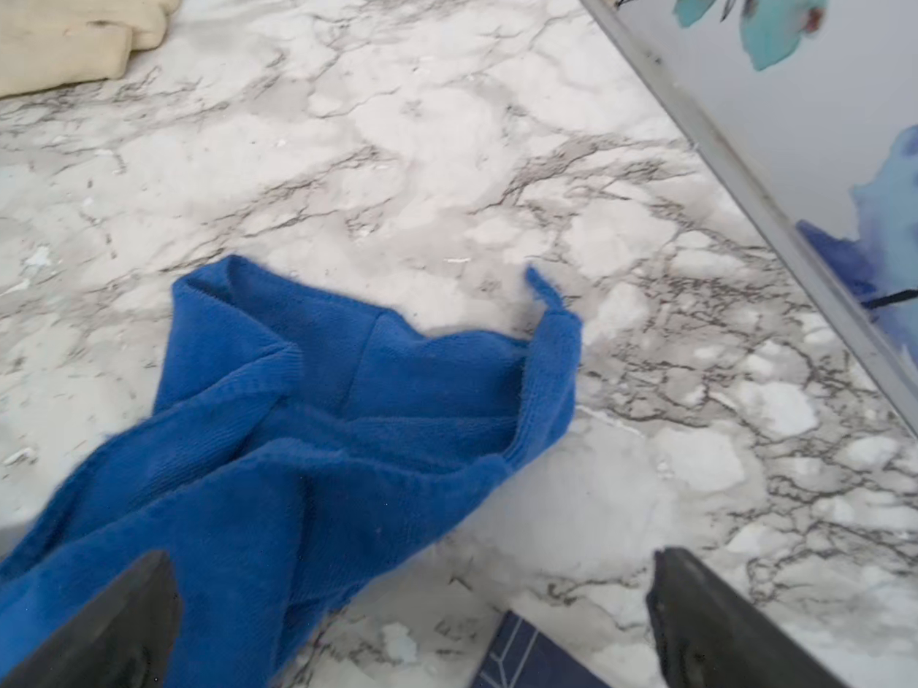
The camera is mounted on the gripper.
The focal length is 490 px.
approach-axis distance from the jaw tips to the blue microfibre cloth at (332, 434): 7 cm.
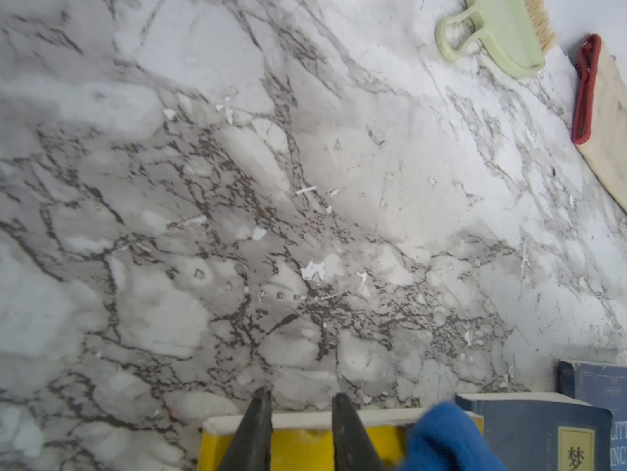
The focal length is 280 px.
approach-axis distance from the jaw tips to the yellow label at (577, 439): 4 cm.
